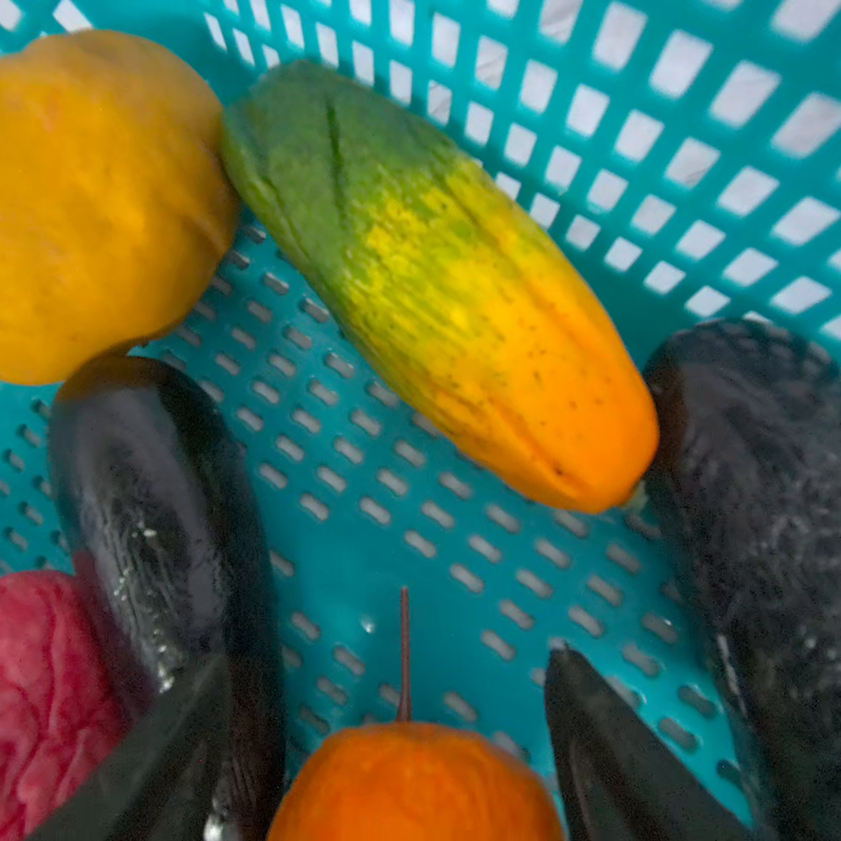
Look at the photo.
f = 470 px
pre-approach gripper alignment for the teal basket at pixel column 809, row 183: 7.1 cm right, 8.3 cm up.
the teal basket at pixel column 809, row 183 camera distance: 7.7 cm.
